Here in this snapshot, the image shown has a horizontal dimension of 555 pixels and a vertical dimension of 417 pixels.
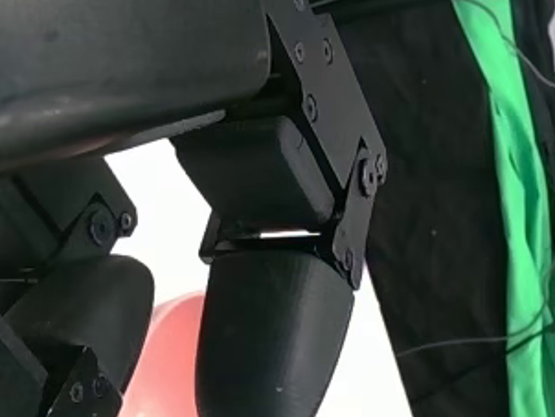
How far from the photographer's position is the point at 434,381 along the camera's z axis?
3.335 ft

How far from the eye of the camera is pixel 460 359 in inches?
38.98

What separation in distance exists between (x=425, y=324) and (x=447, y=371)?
9.0 centimetres

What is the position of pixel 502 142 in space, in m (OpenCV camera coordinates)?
(0.259, -0.075, 0.845)

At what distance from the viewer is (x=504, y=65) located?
2.801ft

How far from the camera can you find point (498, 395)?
100.7 centimetres

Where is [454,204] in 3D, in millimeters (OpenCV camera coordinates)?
(215, -3, 884)

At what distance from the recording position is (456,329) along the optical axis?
0.968 metres

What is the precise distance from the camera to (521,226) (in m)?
0.897

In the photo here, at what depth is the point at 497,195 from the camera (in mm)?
869

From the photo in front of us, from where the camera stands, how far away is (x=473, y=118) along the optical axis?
2.725ft

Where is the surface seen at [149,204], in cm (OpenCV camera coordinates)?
(-6.2, -0.1, 35.8)

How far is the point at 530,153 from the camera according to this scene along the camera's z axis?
0.908 m
